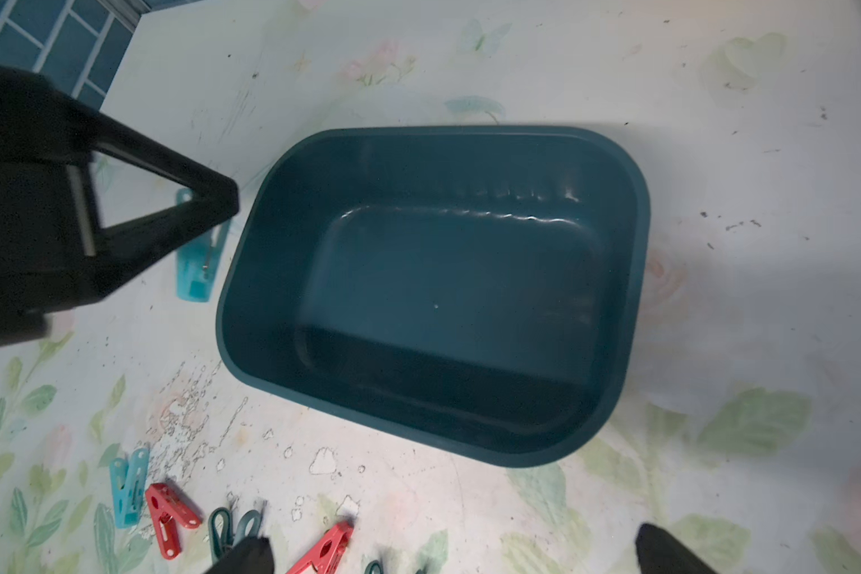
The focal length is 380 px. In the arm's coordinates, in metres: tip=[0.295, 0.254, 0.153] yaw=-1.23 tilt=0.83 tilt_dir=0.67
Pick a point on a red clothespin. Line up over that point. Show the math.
Red clothespin: pixel (324, 556)
Going straight down, the gripper lands at: (523, 500)
Error right in the image ≈ -0.126 m
Error up in the image ≈ -0.035 m
Image right, in the arm's axes = (cos(yaw), sin(yaw)) = (cos(-1.23), sin(-1.23)) = (0.334, -0.942)
Image up, in the arm's axes = (-sin(yaw), cos(yaw)) = (0.942, 0.334)
Move = error right * image right + error up * image up = -0.126 * (0.334, -0.942) + (-0.035) * (0.942, 0.334) = (-0.075, 0.107) m
Goal = tip + move = (0.295, 0.254) + (-0.075, 0.107) = (0.220, 0.361) m
Distance to move = sqrt((-0.075)^2 + 0.107^2) = 0.131 m
Lined up already (within 0.02 m)? 0.131 >= 0.02, so no
